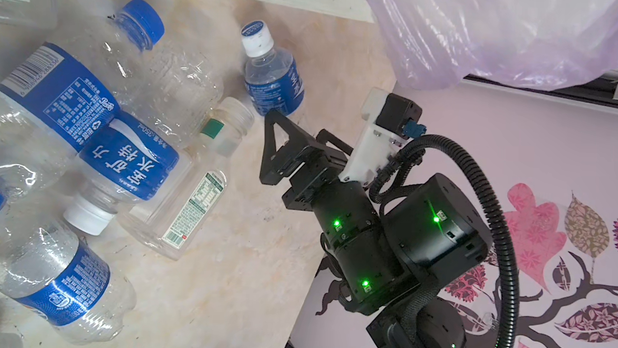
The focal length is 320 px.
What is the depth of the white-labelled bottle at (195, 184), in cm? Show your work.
True size: about 16.1 cm
Edges: (143, 243), (254, 119)
Size in pixels = sqrt((254 - 143)^2 + (243 - 119)^2) = 166 px
Depth = focal length * true size / size in pixels = 320 * 16.1 / 166 = 31.0 cm
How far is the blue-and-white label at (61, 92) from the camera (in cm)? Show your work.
True size: about 4.1 cm
Edges: (41, 120), (83, 65)
Size in pixels = sqrt((83 - 41)^2 + (120 - 65)^2) = 69 px
Depth = focal length * true size / size in pixels = 320 * 4.1 / 69 = 19.0 cm
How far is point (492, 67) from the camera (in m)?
0.142
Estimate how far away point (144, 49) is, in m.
0.255
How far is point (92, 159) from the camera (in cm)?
24.1
